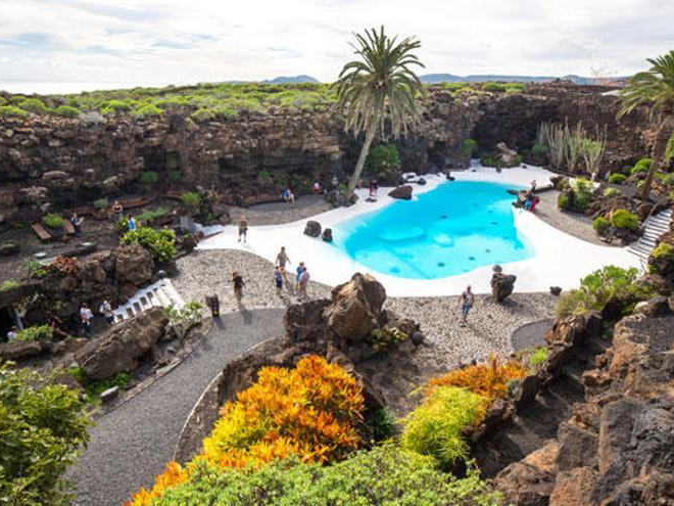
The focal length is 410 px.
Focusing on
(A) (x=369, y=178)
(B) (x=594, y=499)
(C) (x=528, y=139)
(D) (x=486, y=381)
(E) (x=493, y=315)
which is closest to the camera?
(B) (x=594, y=499)

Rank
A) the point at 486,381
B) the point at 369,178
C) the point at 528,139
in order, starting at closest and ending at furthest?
the point at 486,381 → the point at 369,178 → the point at 528,139

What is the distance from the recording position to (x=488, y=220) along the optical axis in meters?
35.4

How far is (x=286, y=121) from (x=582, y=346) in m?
29.3

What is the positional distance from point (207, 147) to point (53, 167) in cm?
1052

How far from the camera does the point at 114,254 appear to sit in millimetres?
21588

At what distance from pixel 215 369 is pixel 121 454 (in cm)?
427

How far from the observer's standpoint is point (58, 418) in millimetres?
7022

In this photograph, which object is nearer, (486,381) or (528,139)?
(486,381)

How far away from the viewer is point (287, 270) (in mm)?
24052

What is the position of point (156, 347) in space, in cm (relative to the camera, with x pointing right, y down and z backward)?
(-731, 380, -1664)

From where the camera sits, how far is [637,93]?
28.7 metres

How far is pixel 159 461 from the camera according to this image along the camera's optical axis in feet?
38.7

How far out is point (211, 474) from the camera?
6257 millimetres

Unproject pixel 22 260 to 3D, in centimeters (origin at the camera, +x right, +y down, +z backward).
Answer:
(-1693, 38, -2204)

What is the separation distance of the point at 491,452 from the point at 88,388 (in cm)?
1344

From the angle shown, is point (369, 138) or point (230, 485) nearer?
point (230, 485)

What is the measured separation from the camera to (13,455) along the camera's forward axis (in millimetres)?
5991

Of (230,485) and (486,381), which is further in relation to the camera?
(486,381)

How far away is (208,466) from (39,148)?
93.4 ft

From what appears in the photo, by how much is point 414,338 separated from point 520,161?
1587 inches

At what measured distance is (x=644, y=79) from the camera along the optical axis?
28116 mm

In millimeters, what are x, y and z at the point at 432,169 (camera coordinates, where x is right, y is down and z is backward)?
(10830, -9538, -47233)
